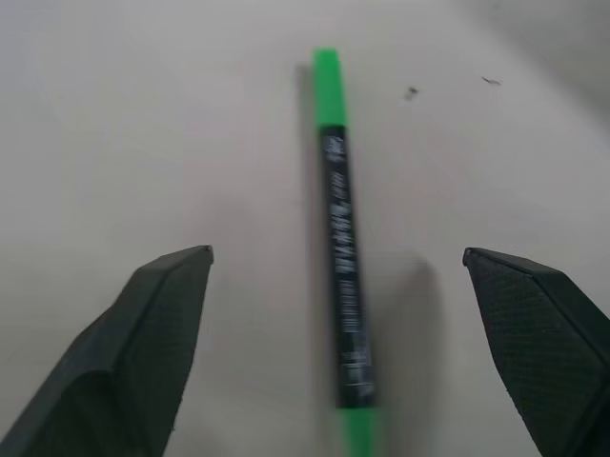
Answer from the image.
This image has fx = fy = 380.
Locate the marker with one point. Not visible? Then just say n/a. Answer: (x=342, y=287)
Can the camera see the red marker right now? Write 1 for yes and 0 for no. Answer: 0
